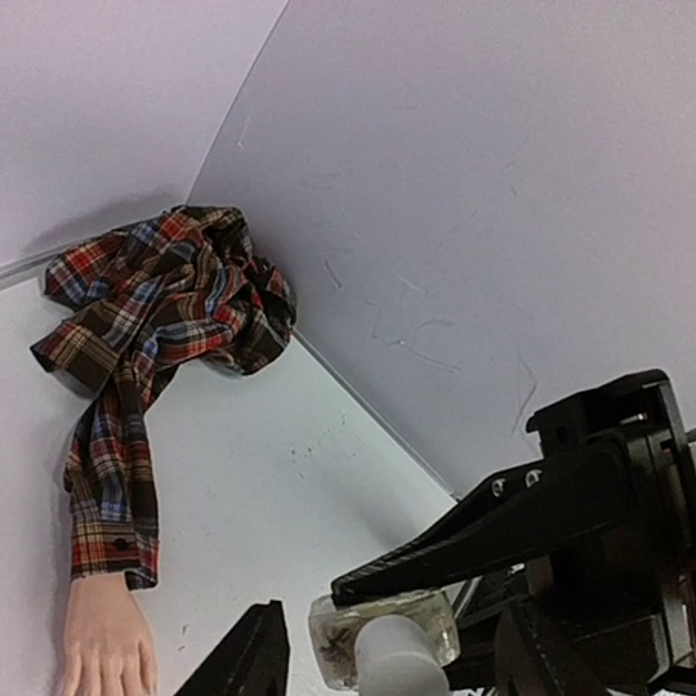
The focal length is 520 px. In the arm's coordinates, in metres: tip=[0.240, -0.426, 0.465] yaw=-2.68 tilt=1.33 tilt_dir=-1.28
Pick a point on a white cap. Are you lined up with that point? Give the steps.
White cap: pixel (400, 676)
Going straight down, the gripper lands at: (377, 634)
Offset right in the picture ≈ -0.003 m
Offset up in the picture ≈ -0.012 m
Picture right, in the arm's axes = (cos(yaw), sin(yaw)) = (cos(-2.68), sin(-2.68)) = (-0.895, -0.445)
Picture up, in the arm's axes = (-sin(yaw), cos(yaw)) = (0.445, -0.895)
Move = offset right × picture right + offset up × picture up = -0.003 × (-0.895, -0.445) + (-0.012) × (0.445, -0.895) = (-0.003, 0.012) m
Goal = tip + move = (0.240, -0.426) + (-0.003, 0.012) = (0.237, -0.414) m
Length of the move = √((-0.003)² + 0.012²) = 0.012 m
Lined up (within 0.02 m)? 0.012 < 0.02, so yes
